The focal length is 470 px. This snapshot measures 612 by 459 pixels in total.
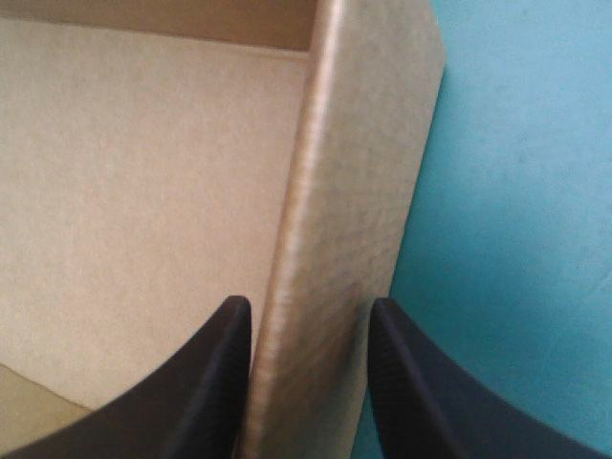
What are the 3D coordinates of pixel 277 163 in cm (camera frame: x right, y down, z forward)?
(-1.0, -1.7, 18.1)

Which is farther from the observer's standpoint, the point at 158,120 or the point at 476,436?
the point at 158,120

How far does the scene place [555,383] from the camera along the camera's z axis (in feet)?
0.494

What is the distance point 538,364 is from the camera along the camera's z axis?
0.152m

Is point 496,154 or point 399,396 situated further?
point 496,154

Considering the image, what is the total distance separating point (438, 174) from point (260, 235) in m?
0.071

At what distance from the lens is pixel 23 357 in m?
0.239

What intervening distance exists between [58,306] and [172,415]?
190 millimetres

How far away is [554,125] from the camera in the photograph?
15.0 centimetres

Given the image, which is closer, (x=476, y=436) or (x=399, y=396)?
(x=476, y=436)

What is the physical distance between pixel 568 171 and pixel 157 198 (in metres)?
0.157

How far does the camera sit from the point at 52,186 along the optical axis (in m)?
0.229

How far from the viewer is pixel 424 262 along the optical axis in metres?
0.166

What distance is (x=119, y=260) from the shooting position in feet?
0.706

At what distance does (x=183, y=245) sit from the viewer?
0.200 m

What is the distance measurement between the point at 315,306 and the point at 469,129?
0.316 feet

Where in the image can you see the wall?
(354, 172)

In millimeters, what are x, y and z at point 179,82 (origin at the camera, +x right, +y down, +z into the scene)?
(-52, -51, 196)
